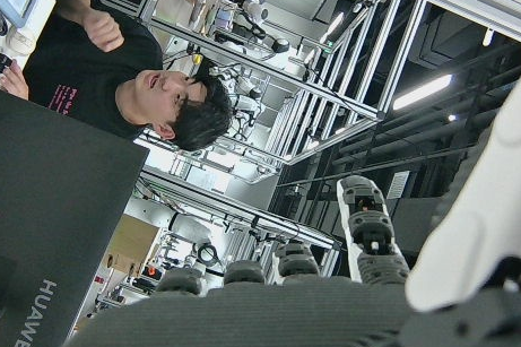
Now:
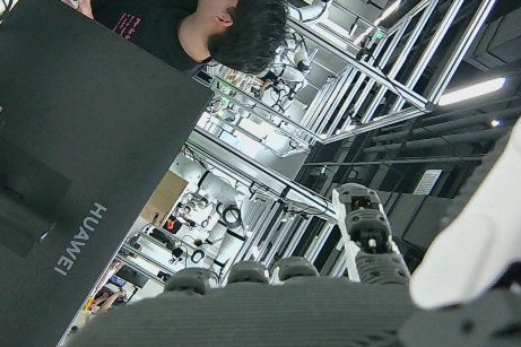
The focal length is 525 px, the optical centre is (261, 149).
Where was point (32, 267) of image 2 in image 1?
out of view
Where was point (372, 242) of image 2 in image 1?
on the gripper
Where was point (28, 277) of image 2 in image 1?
out of view
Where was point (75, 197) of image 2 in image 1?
[22, 277]
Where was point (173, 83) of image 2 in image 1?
[106, 146]
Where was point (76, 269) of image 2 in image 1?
out of view
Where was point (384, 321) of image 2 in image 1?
on the gripper
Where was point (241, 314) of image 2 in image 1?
on the gripper
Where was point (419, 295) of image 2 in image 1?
on the gripper
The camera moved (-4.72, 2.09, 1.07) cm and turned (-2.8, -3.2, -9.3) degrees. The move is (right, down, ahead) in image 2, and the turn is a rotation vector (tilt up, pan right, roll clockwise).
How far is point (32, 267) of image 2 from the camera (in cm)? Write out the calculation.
Same point in image 1: out of view, so can't triangulate
Depth ≈ 71.1 cm
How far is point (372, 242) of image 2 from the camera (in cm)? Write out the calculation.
Same point in image 1: it moves with the camera, so can't triangulate
Depth ≈ 18.6 cm
